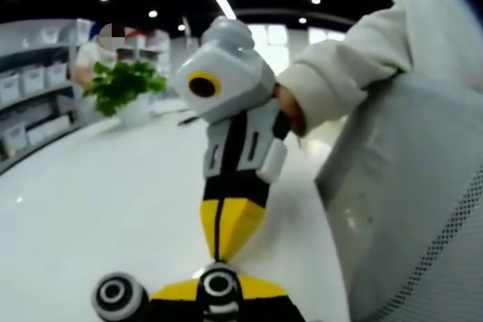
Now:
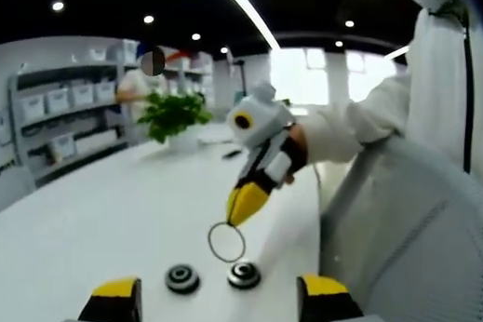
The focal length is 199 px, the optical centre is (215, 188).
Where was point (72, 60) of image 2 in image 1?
[23, 45]
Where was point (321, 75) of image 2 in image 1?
[282, 51]
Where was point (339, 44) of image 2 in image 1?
[302, 20]
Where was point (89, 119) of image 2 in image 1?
[41, 106]
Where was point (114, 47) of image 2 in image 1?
[67, 28]
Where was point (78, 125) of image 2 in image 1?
[30, 114]
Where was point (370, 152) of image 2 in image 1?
[373, 96]
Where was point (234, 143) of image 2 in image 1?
[192, 111]
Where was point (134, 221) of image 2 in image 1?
[66, 209]
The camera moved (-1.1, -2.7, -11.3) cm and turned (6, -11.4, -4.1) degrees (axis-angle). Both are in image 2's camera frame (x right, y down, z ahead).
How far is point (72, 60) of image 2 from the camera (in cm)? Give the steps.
In image 1: (23, 45)
Lens distortion: too large to triangulate
Depth by eye ≈ 142.9 cm
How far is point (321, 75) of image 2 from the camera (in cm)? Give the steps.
In image 1: (282, 51)
Lens distortion: too large to triangulate
Depth by eye ≈ 398.5 cm
